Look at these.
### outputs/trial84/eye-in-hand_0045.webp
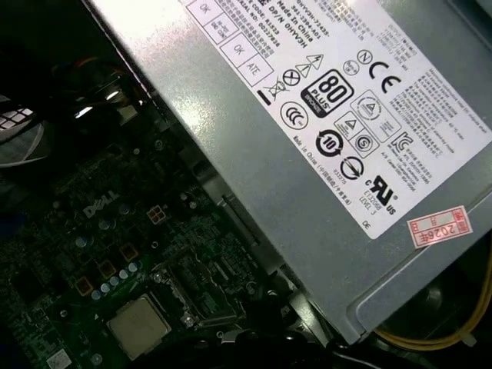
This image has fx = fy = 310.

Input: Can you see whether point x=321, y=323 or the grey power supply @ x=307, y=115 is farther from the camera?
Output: point x=321, y=323
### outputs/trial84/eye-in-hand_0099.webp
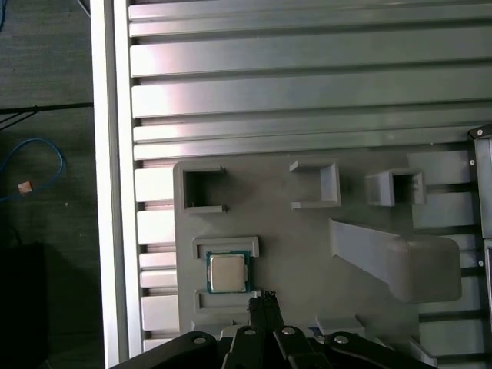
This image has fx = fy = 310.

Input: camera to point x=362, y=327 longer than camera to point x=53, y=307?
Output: no
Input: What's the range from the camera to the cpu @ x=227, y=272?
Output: ~263 millimeters
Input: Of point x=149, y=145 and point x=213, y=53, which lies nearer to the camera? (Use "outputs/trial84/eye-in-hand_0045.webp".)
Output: point x=213, y=53
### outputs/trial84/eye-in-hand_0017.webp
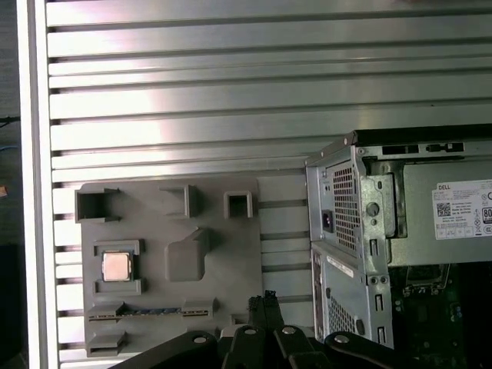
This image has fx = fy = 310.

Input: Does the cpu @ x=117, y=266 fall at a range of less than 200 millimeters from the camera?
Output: no
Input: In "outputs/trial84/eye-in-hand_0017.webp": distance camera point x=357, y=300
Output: ~227 millimeters
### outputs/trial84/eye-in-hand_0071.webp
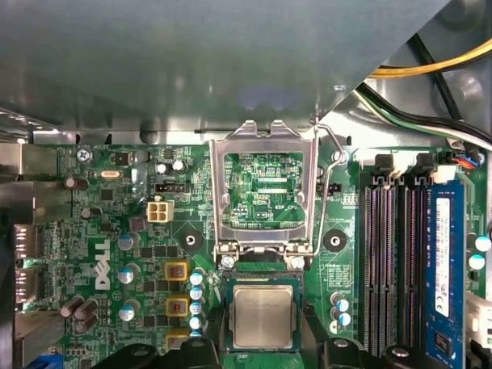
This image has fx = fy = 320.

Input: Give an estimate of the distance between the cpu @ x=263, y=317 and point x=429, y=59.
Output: ~163 millimeters
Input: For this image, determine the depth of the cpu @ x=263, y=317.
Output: ~157 millimeters
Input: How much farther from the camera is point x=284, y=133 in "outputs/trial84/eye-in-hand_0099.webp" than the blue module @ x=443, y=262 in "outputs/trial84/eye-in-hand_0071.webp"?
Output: 144 millimeters
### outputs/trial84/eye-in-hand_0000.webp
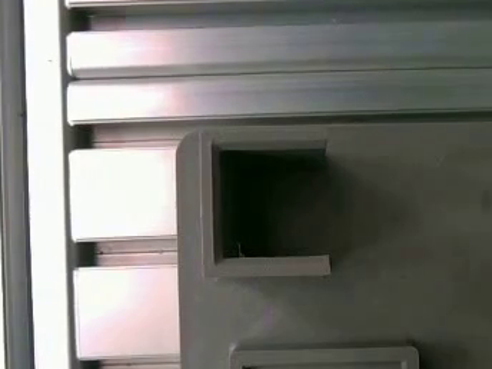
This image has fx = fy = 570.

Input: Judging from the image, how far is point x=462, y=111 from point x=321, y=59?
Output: ~52 millimeters
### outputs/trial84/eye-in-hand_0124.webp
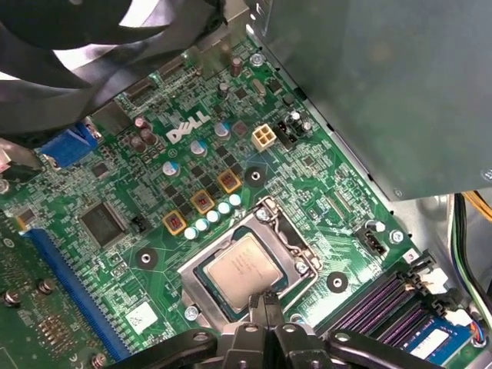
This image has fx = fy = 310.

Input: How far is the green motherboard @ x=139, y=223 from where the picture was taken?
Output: ~161 millimeters
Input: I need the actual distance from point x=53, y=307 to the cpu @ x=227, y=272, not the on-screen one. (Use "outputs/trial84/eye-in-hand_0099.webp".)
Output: ~1180 millimeters
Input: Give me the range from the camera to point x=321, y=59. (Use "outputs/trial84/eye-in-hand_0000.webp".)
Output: ~197 millimeters
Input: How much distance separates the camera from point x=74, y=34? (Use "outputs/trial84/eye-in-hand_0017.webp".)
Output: ~388 millimeters
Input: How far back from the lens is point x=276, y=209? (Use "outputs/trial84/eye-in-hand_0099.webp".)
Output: ~279 millimeters
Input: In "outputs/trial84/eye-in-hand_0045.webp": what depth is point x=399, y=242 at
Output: ~74 millimeters
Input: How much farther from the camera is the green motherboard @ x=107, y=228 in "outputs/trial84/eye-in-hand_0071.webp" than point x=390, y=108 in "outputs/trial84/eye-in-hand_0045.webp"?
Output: 88 millimeters
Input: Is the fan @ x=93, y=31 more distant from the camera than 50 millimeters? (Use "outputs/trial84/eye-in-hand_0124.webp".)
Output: yes
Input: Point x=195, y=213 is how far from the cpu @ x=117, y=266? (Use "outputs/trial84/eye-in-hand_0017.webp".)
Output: ~111 millimeters
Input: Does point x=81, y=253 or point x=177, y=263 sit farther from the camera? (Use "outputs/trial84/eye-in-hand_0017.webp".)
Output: point x=81, y=253
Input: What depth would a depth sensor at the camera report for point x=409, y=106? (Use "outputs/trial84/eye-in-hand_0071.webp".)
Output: ~178 millimeters
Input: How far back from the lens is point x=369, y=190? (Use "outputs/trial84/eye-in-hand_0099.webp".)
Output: ~277 millimeters
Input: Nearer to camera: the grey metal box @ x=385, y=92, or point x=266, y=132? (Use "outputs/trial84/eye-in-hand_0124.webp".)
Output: the grey metal box @ x=385, y=92
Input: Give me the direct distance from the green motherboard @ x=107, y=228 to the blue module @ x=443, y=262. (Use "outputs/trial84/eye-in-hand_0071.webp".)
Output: ~165 millimeters
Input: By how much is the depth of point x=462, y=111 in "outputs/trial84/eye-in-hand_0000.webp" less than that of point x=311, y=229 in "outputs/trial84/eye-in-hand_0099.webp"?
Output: 89 millimeters
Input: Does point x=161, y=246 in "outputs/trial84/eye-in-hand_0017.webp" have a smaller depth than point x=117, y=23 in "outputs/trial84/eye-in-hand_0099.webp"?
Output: no
